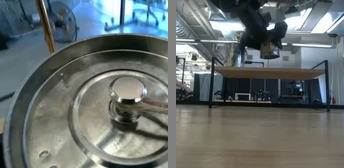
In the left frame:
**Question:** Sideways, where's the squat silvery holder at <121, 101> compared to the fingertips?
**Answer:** Right: 0.001 m

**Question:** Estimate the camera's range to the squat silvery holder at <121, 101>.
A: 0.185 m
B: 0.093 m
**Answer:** B: 0.093 m

